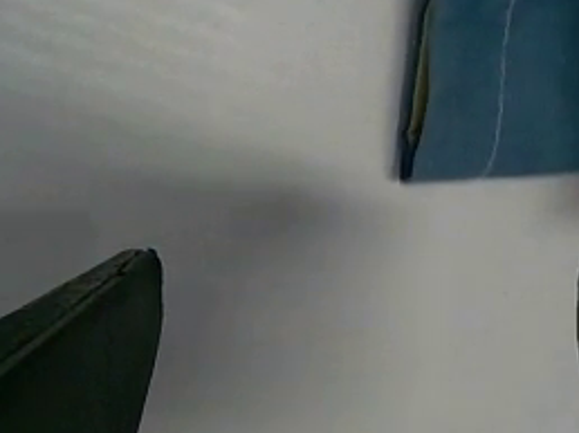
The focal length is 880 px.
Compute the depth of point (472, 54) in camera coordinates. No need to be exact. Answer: 0.20 meters.
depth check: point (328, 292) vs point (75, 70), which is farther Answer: Point (328, 292).
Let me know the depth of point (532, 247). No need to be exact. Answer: 0.24 meters.
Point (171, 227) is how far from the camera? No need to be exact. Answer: 0.20 meters.
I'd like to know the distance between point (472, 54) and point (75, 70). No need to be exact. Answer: 0.09 meters.
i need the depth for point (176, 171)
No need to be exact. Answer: 0.19 meters.
